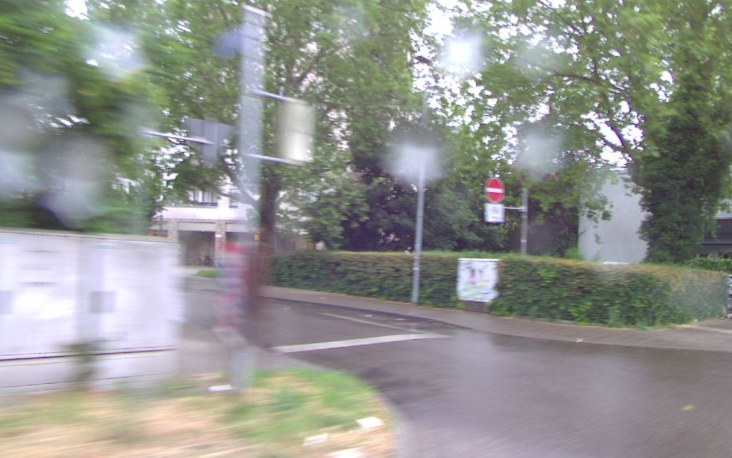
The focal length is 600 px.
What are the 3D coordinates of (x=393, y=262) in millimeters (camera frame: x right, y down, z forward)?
(880, 1036, 19255)

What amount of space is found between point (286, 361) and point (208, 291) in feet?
46.0

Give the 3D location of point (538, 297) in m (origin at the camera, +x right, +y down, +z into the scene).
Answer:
(4.35, 1.68, 15.18)

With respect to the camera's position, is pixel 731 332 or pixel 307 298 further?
pixel 307 298

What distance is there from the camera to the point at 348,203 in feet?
72.3

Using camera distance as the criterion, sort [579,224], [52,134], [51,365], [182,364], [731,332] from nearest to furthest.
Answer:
[51,365], [182,364], [52,134], [731,332], [579,224]

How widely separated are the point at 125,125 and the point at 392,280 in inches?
488

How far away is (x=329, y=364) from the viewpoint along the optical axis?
8.34 meters

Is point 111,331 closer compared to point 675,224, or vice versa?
point 111,331

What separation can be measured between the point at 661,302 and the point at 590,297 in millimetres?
1989

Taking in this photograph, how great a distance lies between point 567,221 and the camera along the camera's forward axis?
3568 centimetres

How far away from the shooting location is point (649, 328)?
14222 millimetres

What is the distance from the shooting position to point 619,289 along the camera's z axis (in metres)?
14.5

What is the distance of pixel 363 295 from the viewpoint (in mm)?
20229

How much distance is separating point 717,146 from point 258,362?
644 inches

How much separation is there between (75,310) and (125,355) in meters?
0.66

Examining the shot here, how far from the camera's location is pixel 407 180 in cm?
2824

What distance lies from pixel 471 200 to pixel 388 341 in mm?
23115

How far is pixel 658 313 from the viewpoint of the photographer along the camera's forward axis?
49.8 ft

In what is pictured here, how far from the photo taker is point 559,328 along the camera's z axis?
14.0 meters

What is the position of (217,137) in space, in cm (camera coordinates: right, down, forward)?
(-244, -144, 984)

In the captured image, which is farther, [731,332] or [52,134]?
[731,332]

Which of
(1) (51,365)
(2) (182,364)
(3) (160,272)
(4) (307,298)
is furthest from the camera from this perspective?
(4) (307,298)
